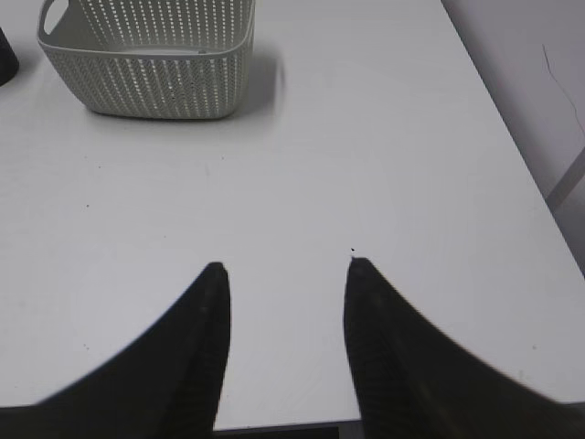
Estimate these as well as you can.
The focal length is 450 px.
Query: How far above or below the gripper's pointing line is the basket near (134, 58) in the wrist camera image (cm)?
Result: up by 2.2
Query: How far forward along the gripper's pointing direction does the basket near (134, 58) sit relative to the gripper's fingertips (cm)? Leave out the unit.
Result: 33.3
Query: what's the side-to-side gap from the fingers to the basket near (134, 58)
(Unit: cm)
Result: left by 13.5
